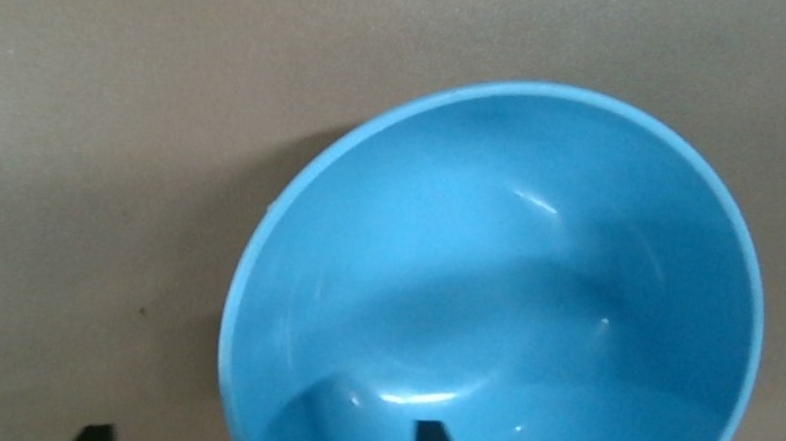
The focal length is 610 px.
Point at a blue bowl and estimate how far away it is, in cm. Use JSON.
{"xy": [510, 262], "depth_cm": 18.9}
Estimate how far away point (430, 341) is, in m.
0.193
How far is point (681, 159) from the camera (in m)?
0.140
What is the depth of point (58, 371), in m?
0.198
